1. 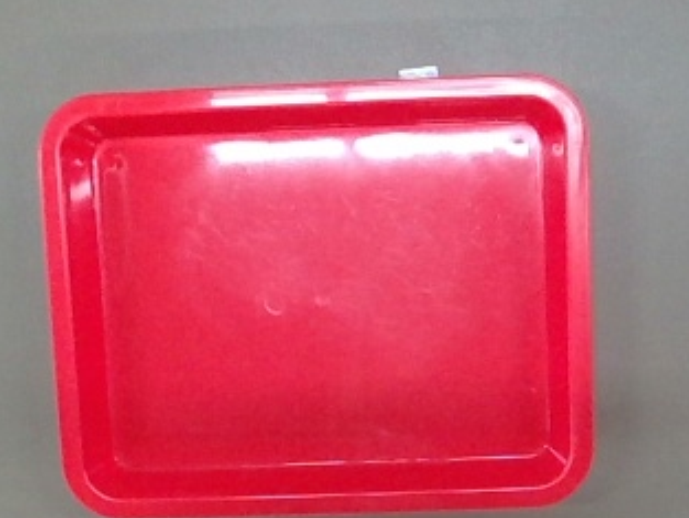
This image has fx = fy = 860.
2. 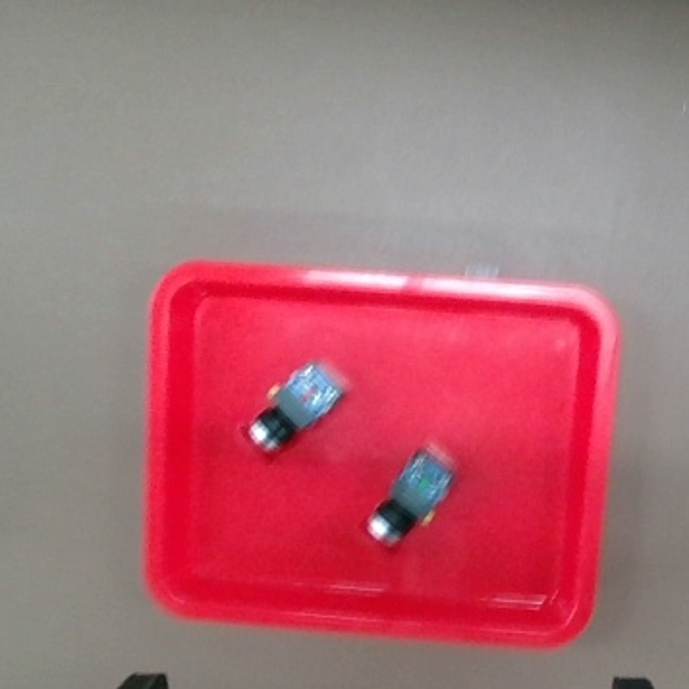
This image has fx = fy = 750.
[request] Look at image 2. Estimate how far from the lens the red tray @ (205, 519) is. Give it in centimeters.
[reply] 58.6 cm
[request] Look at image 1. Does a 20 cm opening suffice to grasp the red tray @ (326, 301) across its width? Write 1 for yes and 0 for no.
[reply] 0
